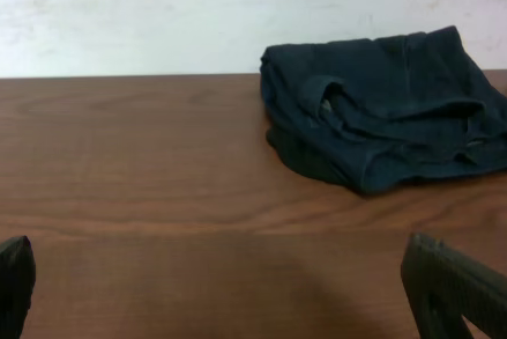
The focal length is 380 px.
Query: How far is the garment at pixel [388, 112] from my fingertips?
Result: Roughly 13.9 in.
